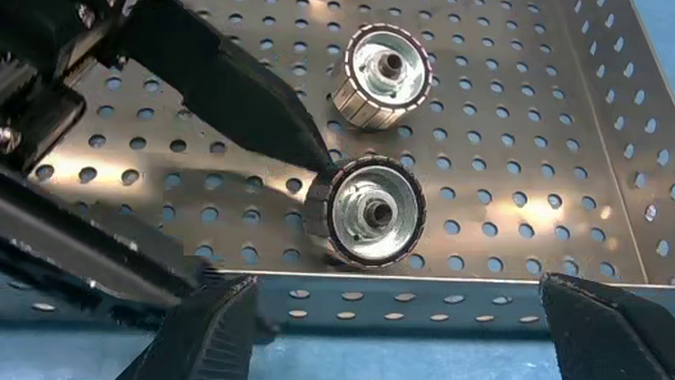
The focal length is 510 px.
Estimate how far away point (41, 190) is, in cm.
9.8
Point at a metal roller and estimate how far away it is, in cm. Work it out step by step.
Location: (383, 75)
Opposite edges: (359, 126), (406, 31)
Apparent size = √((406 − 359)² + (126 − 31)²) = 106 px
True size ≈ 4.2 cm
Distance from the camera = focal length × true size ÷ apparent size = 510 × 4.2 ÷ 106 = 20.2 cm
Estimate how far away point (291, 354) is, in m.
0.177
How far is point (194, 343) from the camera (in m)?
0.073
